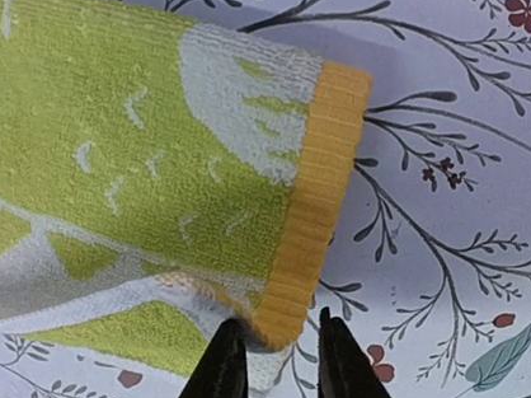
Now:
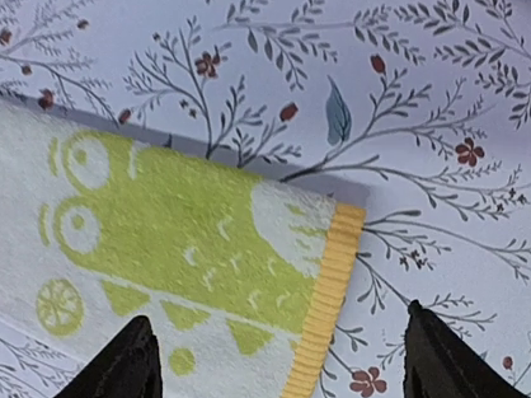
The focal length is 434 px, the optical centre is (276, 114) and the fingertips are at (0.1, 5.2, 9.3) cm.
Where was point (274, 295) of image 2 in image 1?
[219, 217]
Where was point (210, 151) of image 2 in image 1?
out of view
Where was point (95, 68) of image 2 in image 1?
out of view
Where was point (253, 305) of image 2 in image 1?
[185, 237]
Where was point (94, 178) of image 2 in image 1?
out of view
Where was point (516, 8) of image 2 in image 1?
out of view
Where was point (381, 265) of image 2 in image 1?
[394, 180]
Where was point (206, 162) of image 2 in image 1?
[113, 1]
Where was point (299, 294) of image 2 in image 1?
[262, 213]
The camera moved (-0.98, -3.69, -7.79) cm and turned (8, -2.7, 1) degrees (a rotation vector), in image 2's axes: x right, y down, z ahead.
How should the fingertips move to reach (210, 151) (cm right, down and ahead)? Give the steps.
In image 1: out of view, so can't triangulate
Estimated depth ≈ 21.0 cm
Right of the camera = (x - centre x) × depth / focal length = (210 - 276) × 21.0 / 434 = -3.2 cm
Down from the camera = (y - centre y) × depth / focal length = (151 - 114) × 21.0 / 434 = 1.8 cm
Offset = (right, down, depth) - fingertips = (-3.2, 1.8, 21.0) - (0.1, 5.2, 9.3) = (-3.3, -3.4, 11.7) cm
Is that point where the fingertips would close? no
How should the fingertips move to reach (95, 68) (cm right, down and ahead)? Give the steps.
In image 1: out of view, so can't triangulate
Estimated depth ≈ 22.1 cm
Right of the camera ≈ -9.8 cm
Down from the camera ≈ -2.5 cm
Offset = (right, down, depth) - fingertips = (-9.8, -2.5, 22.1) - (0.1, 5.2, 9.3) = (-9.9, -7.7, 12.8) cm
Is that point where the fingertips would close? no
